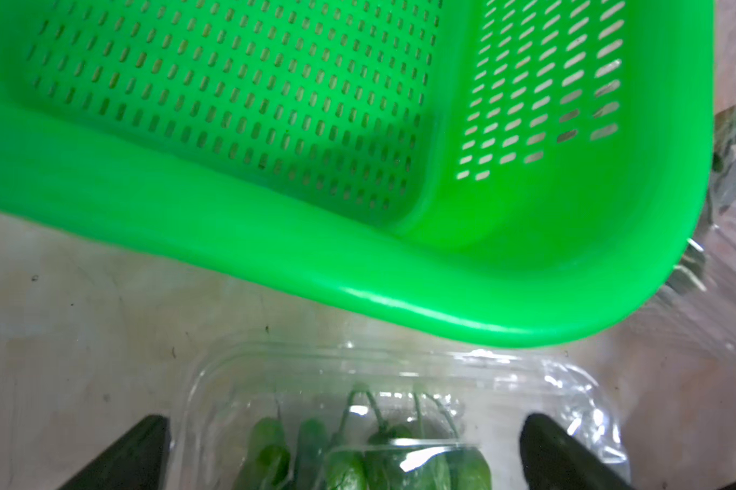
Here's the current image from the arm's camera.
The green basket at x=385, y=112 is at a depth of 17.7 cm.
From the fingertips, the distance to the container at x=291, y=384 comes to 5.8 cm.
The lateral shift required before the jaws line up with the green basket is 2.3 cm to the right.
